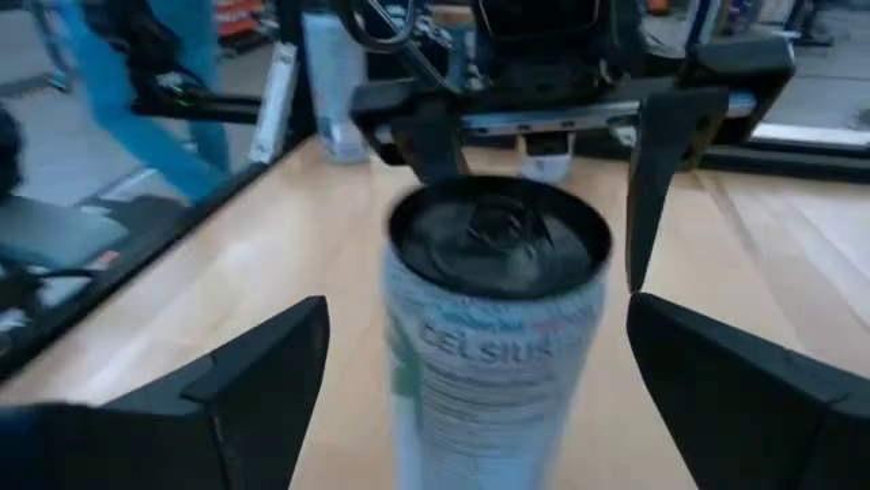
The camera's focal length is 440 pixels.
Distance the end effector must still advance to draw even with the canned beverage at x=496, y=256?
~24 millimetres
